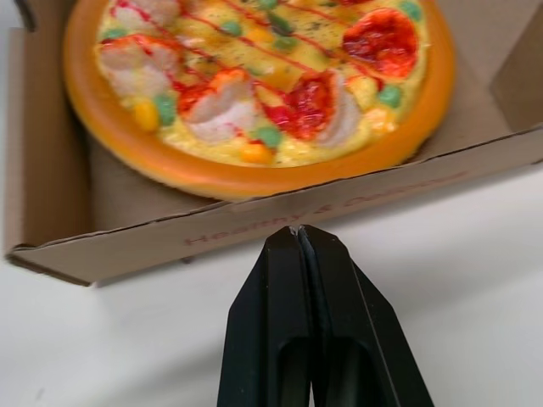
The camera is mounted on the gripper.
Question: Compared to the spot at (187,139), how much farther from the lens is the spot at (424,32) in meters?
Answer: 0.024 m behind.

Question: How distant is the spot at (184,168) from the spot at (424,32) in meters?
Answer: It's about 0.113 m.

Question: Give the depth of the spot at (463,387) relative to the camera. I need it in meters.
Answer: I'd estimate 0.101 m.

